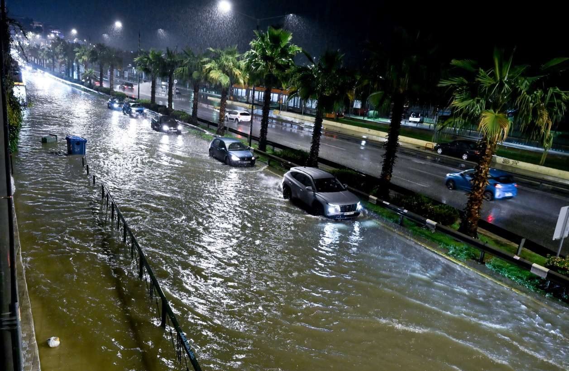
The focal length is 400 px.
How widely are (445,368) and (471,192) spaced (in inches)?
282

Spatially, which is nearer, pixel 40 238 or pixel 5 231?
pixel 5 231

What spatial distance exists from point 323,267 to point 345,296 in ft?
4.82

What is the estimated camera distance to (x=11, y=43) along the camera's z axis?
17797mm

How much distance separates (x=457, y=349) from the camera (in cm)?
743

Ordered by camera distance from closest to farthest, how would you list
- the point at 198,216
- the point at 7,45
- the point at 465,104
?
the point at 465,104 → the point at 198,216 → the point at 7,45

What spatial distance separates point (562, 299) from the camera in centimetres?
962

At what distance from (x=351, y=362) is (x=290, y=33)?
20.1m

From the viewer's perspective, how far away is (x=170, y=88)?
1697 inches

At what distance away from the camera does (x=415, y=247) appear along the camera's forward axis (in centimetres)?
1231

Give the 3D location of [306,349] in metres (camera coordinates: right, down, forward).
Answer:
(0.39, 2.91, 7.10)

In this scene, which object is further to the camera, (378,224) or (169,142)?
(169,142)

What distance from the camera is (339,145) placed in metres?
33.8

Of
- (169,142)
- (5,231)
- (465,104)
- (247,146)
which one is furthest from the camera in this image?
(169,142)

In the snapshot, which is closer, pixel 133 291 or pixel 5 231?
pixel 5 231

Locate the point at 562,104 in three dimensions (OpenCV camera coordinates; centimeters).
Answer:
(744, -215, 1066)

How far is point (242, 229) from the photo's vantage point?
41.6 feet

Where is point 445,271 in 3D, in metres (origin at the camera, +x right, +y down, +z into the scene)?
(4.34, 2.32, 10.79)

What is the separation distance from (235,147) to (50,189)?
9976mm

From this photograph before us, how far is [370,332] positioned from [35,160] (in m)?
18.2

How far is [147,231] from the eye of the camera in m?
11.9

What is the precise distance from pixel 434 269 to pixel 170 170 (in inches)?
534

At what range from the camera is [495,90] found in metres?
11.1
